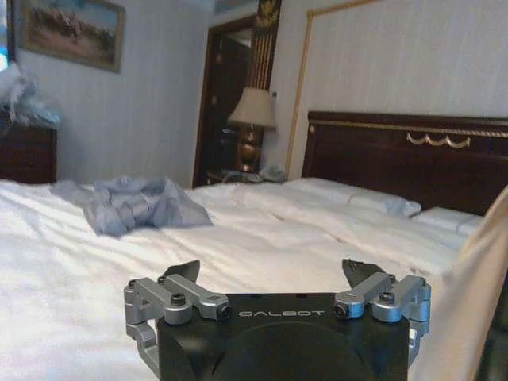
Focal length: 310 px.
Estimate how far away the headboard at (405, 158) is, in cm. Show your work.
Actual size ≈ 52.0 cm
Endpoints: (404, 197), (407, 115)
Apparent size = √((407 - 404)² + (197 - 115)²) = 82 px
Depth = focal length · actual size / apparent size = 310 · 52.0 / 82 = 196.6 cm
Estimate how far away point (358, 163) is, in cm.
222.0
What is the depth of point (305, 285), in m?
0.73
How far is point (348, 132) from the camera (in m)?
2.26
